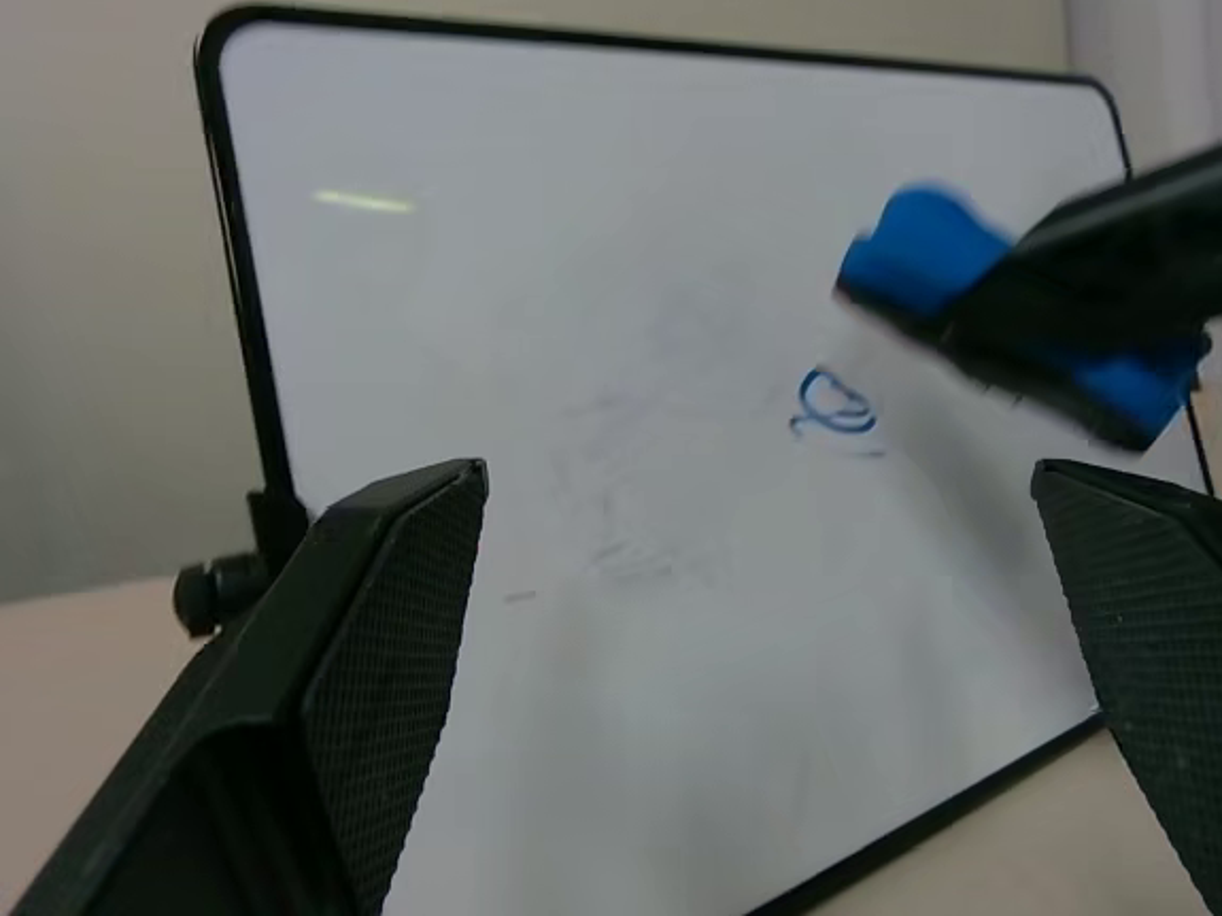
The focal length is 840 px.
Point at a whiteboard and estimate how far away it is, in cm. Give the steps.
Position in the image: (640, 449)
Edges: (636, 40), (832, 866)
Apparent size = sqrt((832 - 636)**2 + (866 - 40)**2) = 849 px
Physical size ~ 22.9 cm
Distance = focal length * physical size / apparent size = 840 * 22.9 / 849 = 22.7 cm
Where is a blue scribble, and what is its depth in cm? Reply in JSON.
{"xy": [834, 409], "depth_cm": 24.2}
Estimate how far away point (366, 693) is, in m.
0.068
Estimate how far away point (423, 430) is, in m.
0.187
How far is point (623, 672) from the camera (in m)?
0.197
